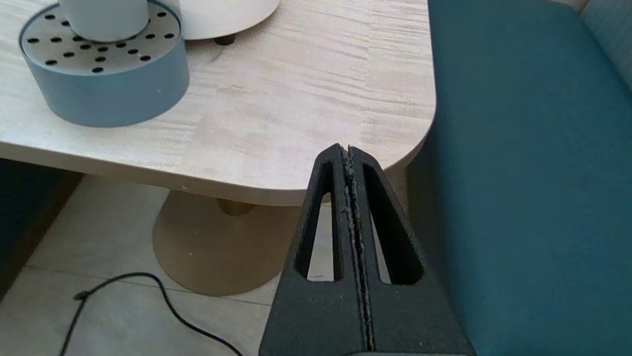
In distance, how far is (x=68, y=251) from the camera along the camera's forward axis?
0.989 m

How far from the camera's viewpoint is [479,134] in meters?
0.783

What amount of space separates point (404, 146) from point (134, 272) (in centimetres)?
86.3

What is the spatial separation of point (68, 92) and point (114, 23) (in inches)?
2.44

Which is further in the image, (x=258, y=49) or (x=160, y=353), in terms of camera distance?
(x=160, y=353)

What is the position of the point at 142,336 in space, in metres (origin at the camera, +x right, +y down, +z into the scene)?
(-0.380, 0.346, 0.875)

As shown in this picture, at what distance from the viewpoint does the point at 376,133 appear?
319 mm

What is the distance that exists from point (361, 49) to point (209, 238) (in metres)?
0.779

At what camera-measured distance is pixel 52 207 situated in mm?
994

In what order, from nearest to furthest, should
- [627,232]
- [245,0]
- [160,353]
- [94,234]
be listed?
[245,0] → [627,232] → [160,353] → [94,234]

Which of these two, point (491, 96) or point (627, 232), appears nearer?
point (627, 232)

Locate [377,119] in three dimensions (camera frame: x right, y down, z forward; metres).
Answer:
(0.049, -0.047, 0.330)

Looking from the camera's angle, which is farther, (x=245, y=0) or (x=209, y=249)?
(x=209, y=249)

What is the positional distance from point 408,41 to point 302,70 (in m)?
0.114

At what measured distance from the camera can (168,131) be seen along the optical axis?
308 mm

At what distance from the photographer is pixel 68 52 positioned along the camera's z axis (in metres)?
0.291

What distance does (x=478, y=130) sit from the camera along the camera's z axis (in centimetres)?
79.1

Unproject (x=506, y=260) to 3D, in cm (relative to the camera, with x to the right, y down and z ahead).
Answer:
(28.1, 12.2, 60.5)

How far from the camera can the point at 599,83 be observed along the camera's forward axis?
36.29 inches

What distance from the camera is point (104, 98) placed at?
11.19 inches

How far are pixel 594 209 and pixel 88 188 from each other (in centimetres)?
117.8

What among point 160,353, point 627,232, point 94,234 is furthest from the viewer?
point 94,234

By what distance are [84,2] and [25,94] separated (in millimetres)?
102
